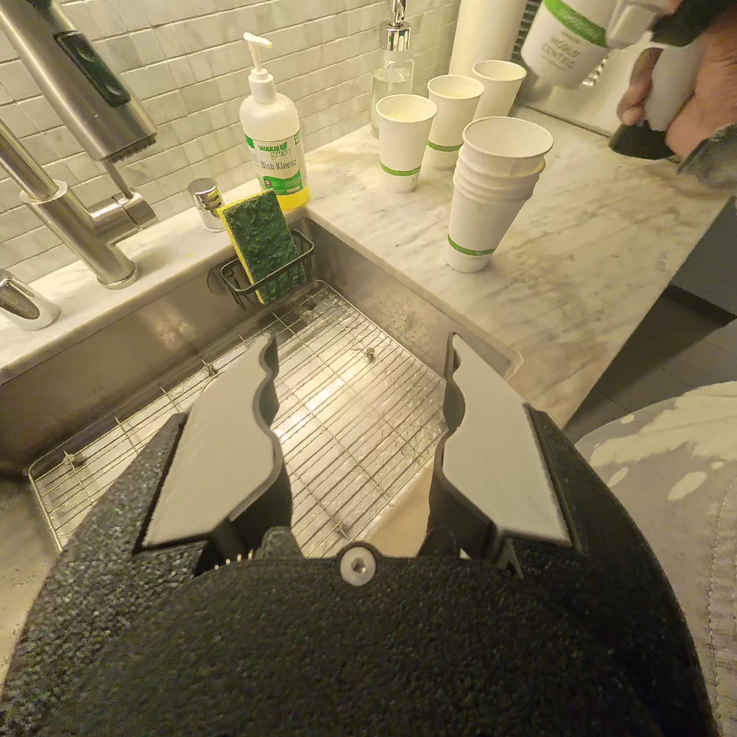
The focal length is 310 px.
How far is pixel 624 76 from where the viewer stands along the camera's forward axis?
564mm

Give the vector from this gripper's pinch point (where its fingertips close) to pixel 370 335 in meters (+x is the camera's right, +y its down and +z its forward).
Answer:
(0.004, -0.049, 0.441)

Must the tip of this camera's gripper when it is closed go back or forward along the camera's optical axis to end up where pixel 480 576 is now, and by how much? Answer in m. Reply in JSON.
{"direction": "back", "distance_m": 0.102}

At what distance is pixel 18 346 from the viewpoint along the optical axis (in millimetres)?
373

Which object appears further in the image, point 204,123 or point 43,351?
point 204,123

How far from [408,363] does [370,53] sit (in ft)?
1.859

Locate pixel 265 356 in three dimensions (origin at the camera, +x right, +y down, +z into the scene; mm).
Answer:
(-39, -4, 118)

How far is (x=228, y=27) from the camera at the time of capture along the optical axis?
405 millimetres

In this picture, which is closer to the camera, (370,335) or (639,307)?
(639,307)

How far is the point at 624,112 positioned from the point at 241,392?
1.287 feet

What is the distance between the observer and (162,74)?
15.33 inches

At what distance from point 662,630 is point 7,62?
1.939 ft

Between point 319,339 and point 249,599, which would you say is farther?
point 319,339

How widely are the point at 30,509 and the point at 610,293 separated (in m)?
0.853

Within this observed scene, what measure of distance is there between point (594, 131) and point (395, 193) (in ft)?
1.569

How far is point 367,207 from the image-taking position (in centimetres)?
51.6

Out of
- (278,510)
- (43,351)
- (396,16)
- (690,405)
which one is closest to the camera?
(278,510)

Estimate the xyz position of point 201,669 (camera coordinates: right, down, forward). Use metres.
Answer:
(-0.022, 0.040, 0.041)

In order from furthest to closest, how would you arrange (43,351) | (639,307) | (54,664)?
1. (639,307)
2. (43,351)
3. (54,664)

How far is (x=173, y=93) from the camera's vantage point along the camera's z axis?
1.339 ft

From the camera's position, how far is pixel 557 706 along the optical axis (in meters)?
0.039

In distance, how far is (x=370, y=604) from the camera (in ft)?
0.157

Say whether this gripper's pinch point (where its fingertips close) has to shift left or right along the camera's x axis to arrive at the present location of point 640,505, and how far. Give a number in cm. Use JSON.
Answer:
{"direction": "right", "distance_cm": 15.3}

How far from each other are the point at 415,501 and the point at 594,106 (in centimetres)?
83.3

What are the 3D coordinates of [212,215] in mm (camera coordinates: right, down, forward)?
(-233, -229, 462)

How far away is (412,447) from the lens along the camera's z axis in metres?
0.489

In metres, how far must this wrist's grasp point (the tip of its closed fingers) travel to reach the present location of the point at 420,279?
0.313
